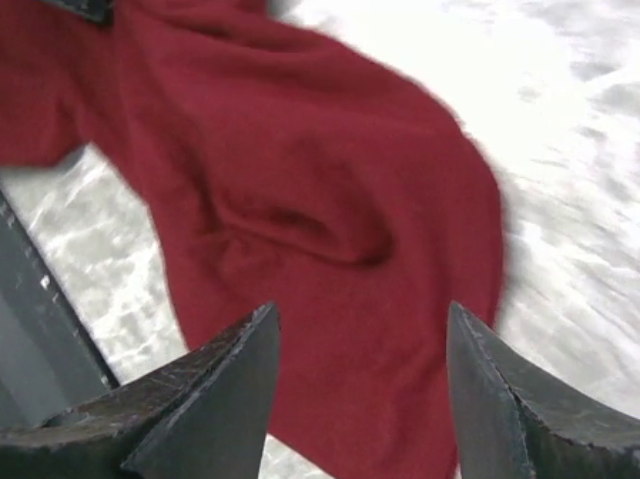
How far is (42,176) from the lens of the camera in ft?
1.31

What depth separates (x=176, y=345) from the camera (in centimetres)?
34.9

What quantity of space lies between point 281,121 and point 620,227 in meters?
0.18

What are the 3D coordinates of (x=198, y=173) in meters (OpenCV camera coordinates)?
(-0.071, -0.039, 0.343)

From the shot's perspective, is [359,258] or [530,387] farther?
[359,258]

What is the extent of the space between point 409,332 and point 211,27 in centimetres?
20.2

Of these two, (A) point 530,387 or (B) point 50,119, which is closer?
(A) point 530,387

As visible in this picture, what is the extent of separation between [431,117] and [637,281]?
0.13 metres

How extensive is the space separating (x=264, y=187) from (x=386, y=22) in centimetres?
11.5

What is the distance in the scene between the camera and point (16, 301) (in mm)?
395

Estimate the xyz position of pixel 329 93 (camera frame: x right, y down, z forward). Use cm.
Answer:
(0.6, -7.9, 30.8)

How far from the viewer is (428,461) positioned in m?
0.28

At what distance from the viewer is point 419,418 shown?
286 mm

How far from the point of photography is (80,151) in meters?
0.39

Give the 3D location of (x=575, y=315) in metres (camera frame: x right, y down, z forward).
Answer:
(0.125, 0.038, 0.263)

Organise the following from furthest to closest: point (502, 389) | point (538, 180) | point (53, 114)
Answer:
1. point (53, 114)
2. point (538, 180)
3. point (502, 389)

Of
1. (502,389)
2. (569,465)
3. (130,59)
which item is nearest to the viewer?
(569,465)

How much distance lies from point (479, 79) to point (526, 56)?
1.03 inches

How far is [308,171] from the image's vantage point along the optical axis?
30.2cm

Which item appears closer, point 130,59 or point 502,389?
point 502,389

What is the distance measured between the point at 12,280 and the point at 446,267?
0.30 m

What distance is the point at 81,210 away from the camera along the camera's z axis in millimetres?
384

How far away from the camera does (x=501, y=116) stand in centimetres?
28.4
